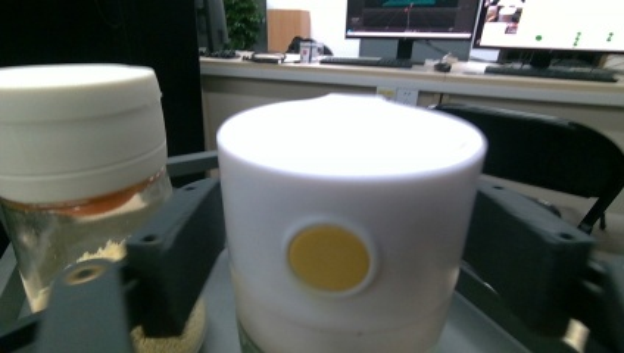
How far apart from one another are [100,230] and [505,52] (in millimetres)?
1745

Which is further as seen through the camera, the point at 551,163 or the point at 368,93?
the point at 368,93

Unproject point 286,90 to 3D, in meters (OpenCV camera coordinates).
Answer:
(-0.119, -0.412, 1.531)

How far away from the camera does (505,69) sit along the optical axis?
135.0 cm

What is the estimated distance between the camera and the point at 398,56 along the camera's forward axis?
167.4cm

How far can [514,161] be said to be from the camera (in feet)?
2.294

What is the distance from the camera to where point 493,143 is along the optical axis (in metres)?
0.702

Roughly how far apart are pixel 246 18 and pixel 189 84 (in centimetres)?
235.9

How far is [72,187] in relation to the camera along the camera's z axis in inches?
4.69

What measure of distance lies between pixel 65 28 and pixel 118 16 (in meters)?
0.192

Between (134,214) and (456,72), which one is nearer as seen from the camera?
(134,214)

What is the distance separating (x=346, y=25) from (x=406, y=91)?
0.575 m

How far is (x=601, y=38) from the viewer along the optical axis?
1.250 m

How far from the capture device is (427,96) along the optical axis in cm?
133.2

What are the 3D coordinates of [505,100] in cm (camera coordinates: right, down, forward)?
(75.4, -29.5, 123.6)

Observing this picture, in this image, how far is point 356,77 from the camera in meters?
1.400

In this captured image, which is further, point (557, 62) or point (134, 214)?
point (557, 62)
